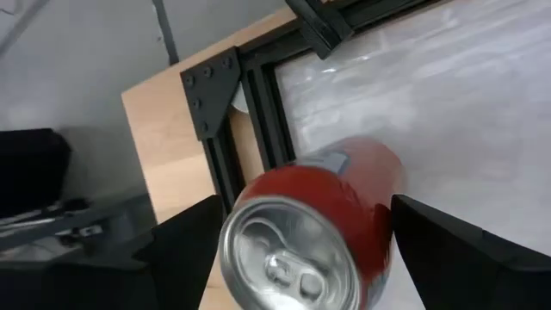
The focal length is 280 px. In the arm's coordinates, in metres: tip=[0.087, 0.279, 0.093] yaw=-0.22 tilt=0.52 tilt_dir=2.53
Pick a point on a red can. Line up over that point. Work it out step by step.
Red can: pixel (314, 234)
Spot straight below the gripper: (303, 206)
Offset right in the picture ≈ 0.011 m
Offset up in the picture ≈ -0.002 m
Picture right, in the arm's axes = (cos(yaw), sin(yaw)) = (cos(-0.22), sin(-0.22)) = (0.976, -0.218)
Picture up, in the arm's axes = (-sin(yaw), cos(yaw)) = (0.218, 0.976)
Move = offset right × picture right + offset up × picture up = 0.011 × (0.976, -0.218) + (-0.002) × (0.218, 0.976) = (0.010, -0.004) m
New position = tip + move = (0.087, 0.279) + (0.010, -0.004) = (0.097, 0.275) m
Distance to move = √(0.010² + (-0.004)²) = 0.011 m
Already lined up (within 0.02 m)? 0.011 < 0.02, so yes
